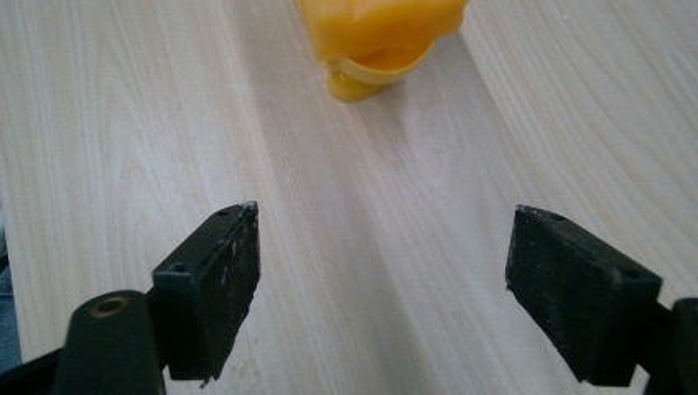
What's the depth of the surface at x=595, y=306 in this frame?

0.069 m.

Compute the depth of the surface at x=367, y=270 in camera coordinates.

0.198 m.

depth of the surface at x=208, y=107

0.218 m.

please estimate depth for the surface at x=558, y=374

0.191 m.

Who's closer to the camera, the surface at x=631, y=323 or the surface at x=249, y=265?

The surface at x=631, y=323.

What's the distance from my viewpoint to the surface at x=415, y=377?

0.186 m.

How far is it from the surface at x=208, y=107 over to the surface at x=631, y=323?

0.219 m.

